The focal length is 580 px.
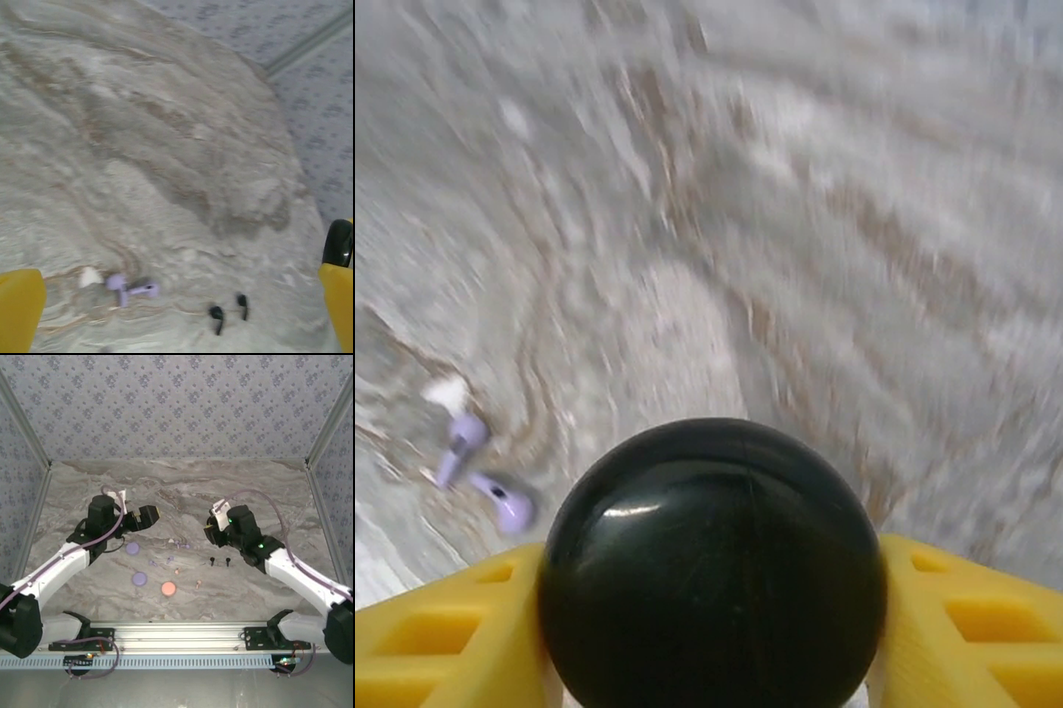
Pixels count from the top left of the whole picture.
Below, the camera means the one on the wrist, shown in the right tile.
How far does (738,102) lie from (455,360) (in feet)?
0.765

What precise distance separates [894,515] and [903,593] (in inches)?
7.63

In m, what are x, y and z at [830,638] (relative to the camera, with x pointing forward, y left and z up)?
(0.075, -0.016, -0.037)

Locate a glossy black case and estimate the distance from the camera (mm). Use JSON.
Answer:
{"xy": [711, 570], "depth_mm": 73}

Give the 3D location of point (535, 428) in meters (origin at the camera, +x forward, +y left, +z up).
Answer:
(0.259, 0.078, -0.034)

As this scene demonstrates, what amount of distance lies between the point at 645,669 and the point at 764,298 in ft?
0.782

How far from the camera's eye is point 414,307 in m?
0.282

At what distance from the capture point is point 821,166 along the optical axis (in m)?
0.343

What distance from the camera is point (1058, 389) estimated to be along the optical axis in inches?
11.31

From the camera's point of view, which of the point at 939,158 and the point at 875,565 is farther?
the point at 939,158

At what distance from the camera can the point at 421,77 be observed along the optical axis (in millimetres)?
354

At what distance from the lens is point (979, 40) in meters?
0.411

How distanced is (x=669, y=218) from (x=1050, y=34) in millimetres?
325

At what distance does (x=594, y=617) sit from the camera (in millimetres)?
74

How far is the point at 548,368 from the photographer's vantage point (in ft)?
0.897

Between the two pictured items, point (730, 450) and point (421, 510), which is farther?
point (421, 510)

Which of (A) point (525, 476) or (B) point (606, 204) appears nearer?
(A) point (525, 476)

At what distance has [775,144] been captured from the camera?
0.349m
